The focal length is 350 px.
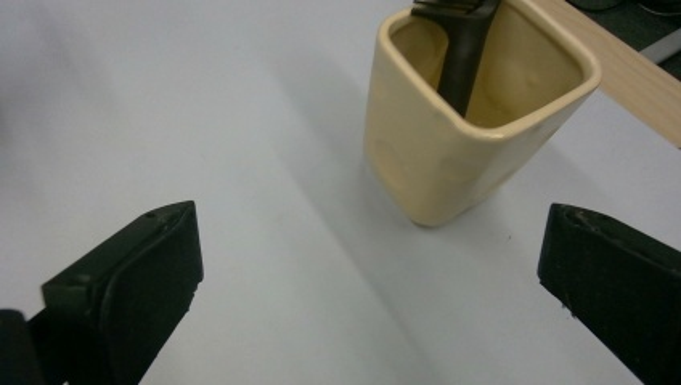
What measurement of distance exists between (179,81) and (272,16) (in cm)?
10.7

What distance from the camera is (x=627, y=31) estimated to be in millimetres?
1276

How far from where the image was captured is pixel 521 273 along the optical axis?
22.2 centimetres

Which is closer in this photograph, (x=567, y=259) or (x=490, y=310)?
(x=567, y=259)

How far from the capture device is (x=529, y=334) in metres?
0.206

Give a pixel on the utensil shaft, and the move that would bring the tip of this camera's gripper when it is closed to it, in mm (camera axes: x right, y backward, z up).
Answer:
(464,55), offset (57, -72, 79)

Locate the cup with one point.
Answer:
(466,121)

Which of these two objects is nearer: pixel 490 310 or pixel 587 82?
pixel 587 82

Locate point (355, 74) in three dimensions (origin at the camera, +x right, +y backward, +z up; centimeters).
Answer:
(1.3, -29.4, 9.9)

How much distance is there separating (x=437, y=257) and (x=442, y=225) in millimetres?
23

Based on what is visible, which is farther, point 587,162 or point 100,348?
point 587,162

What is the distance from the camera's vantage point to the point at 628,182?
25.0cm

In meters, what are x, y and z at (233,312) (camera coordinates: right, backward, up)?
(-0.064, -0.211, -0.073)

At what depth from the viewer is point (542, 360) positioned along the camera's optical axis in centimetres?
20.0

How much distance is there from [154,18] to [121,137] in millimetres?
134

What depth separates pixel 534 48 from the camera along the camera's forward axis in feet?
0.580

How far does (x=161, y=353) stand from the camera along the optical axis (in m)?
0.201

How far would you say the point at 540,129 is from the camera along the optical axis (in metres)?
0.154

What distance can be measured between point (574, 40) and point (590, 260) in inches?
5.18
